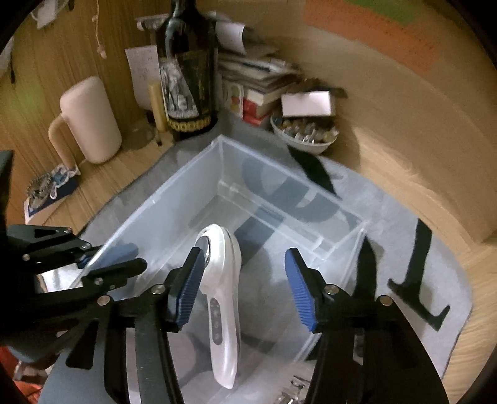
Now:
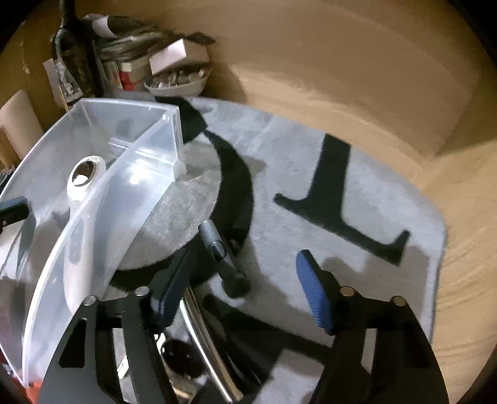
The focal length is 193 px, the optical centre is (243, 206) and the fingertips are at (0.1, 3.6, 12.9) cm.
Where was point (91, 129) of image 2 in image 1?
[222, 171]
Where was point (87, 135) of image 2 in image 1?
[217, 176]
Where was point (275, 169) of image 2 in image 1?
[389, 256]
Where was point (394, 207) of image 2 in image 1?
[447, 288]
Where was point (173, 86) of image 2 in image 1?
[311, 143]
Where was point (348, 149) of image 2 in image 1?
[430, 236]
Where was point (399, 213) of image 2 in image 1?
[449, 293]
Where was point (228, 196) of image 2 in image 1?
[362, 280]
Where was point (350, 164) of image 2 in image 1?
[430, 251]
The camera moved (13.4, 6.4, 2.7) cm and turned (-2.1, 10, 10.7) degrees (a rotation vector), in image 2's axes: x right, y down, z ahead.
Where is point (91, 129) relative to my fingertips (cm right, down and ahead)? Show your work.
In image 1: (222, 171)
Lens distortion: too large to triangulate
Depth by eye ~ 17.9 cm
Right of the camera ~ -20.0 cm
Down from the camera ~ -10.2 cm
Offset = (right, down, depth) - fingertips = (-20.0, -10.2, 17.9) - (0.1, 3.6, 12.9) = (-20.1, -13.8, 5.0) cm
Would the fingertips close on that exact spot? no
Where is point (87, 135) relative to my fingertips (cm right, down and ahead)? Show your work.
In image 1: (217, 176)
Lens distortion: too large to triangulate
Depth by eye ~ 17.9 cm
Right of the camera ~ -20.6 cm
Down from the camera ~ -9.5 cm
Offset = (right, down, depth) - fingertips = (-20.6, -9.5, 17.9) - (0.1, 3.6, 12.9) = (-20.7, -13.1, 5.0) cm
Would the fingertips close on that exact spot? no
